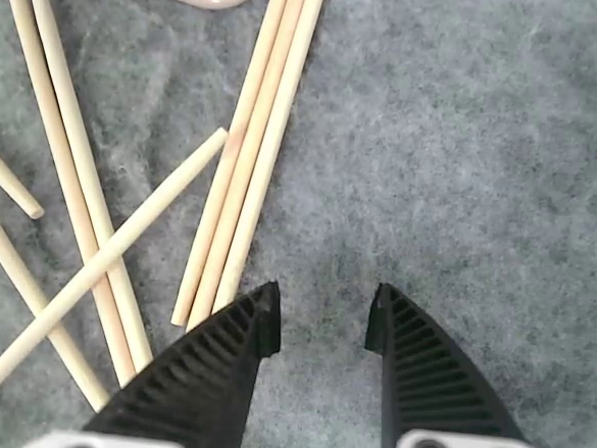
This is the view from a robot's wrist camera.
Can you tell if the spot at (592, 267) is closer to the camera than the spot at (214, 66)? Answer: yes
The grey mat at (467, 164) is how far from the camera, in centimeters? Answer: 13.7
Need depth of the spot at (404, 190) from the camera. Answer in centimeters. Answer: 13.9
